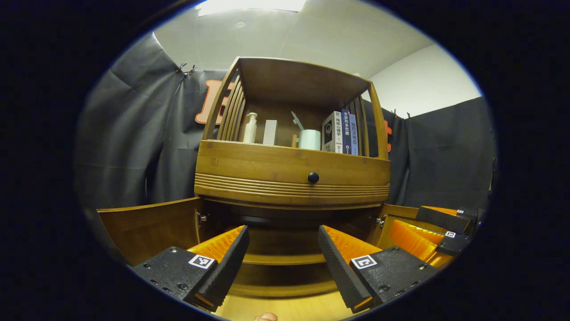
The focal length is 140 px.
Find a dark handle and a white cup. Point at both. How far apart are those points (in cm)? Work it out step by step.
Dark handle: at (313, 176), depth: about 28.8 cm
White cup: at (309, 135), depth: about 45.3 cm
Offset across the image: about 13.6 cm
Depth offset = 45.3 - 28.8 = 16.5 cm
Total distance = sqrt(offset across the image^2 + depth offset^2) = sqrt(13.6^2 + 16.5^2) = 21.4 cm
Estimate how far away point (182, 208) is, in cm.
19.8
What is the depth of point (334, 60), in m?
1.282
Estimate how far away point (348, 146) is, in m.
0.505
